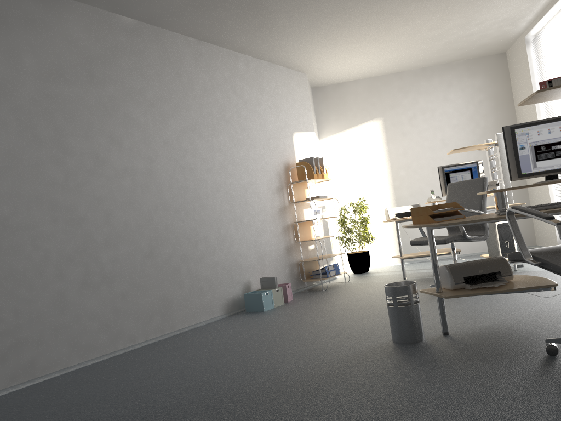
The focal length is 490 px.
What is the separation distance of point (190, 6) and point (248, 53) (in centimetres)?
148

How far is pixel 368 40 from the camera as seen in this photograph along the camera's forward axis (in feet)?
19.9

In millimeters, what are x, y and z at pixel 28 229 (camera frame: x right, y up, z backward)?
(-1842, -142, -3548)

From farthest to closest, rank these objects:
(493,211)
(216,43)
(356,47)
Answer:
(493,211), (356,47), (216,43)

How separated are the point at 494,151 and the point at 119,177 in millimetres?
5673

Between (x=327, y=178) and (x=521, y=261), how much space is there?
3930mm

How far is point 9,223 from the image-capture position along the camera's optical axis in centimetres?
345

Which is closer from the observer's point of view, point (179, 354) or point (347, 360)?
point (347, 360)

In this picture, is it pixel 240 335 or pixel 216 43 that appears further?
pixel 216 43

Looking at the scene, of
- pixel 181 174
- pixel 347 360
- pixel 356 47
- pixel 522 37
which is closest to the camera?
pixel 347 360

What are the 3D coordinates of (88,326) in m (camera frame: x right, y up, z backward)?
(-1.51, -0.91, -3.83)

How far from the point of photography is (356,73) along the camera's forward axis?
24.3 feet

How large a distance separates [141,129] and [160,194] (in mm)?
627

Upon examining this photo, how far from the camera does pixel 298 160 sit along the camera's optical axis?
6586mm

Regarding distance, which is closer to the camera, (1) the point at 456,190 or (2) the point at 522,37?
(1) the point at 456,190

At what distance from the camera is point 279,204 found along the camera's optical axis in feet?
20.0

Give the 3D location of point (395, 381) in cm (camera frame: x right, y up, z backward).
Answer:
(58, -86, -244)

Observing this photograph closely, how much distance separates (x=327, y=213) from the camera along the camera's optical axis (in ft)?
24.1

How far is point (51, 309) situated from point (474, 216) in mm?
3126

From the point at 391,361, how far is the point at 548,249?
103 centimetres

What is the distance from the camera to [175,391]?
278cm

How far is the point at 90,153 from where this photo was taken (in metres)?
4.04

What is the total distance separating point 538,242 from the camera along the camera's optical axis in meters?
7.21
